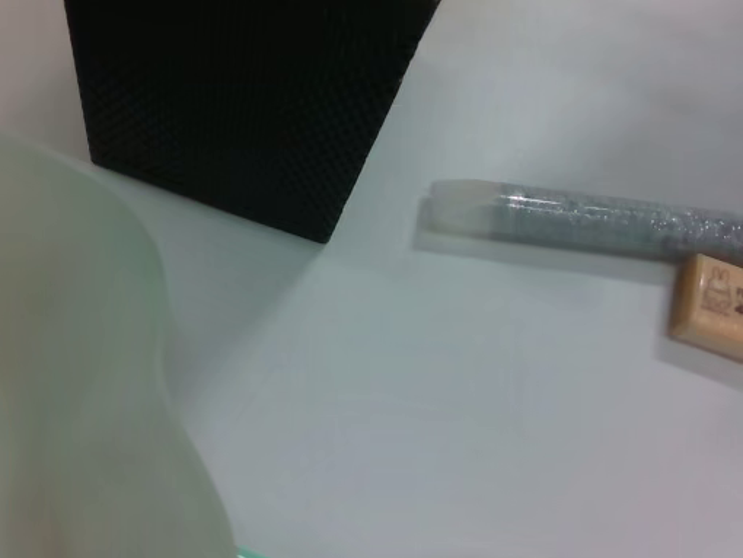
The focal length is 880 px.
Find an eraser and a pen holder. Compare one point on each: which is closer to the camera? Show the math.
Eraser: pixel (708, 287), depth ≈ 24.0 cm
Pen holder: pixel (252, 6), depth ≈ 16.6 cm
Depths: 16.6 < 24.0
Answer: pen holder
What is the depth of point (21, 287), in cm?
20.4
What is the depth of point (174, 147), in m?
0.225
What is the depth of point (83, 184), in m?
0.189
